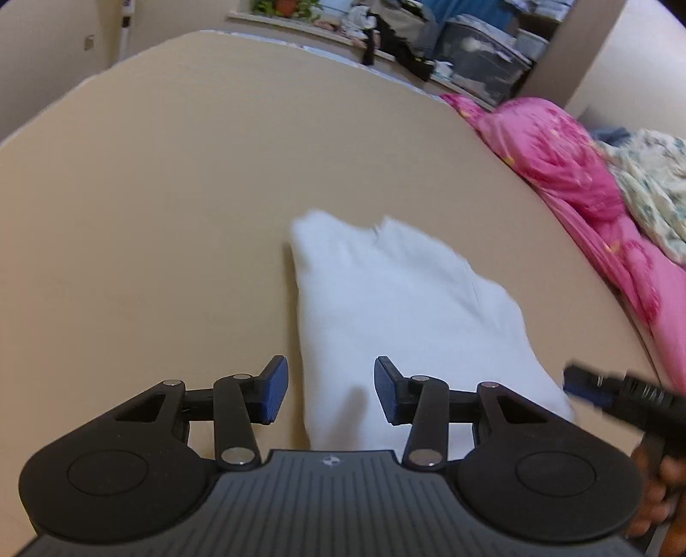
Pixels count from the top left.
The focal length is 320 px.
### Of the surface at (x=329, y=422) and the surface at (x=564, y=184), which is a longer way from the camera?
the surface at (x=564, y=184)

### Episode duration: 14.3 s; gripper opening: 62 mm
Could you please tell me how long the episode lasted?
The episode lasted 14.3 s.

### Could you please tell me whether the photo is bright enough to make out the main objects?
Yes, the photo is bright enough to make out the main objects clearly.

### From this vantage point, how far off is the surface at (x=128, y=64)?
21.3 in

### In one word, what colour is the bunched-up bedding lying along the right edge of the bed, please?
Pink

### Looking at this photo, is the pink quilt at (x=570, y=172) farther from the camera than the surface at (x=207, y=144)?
yes

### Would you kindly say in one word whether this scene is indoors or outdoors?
Indoors

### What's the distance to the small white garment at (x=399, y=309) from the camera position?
10.4 in

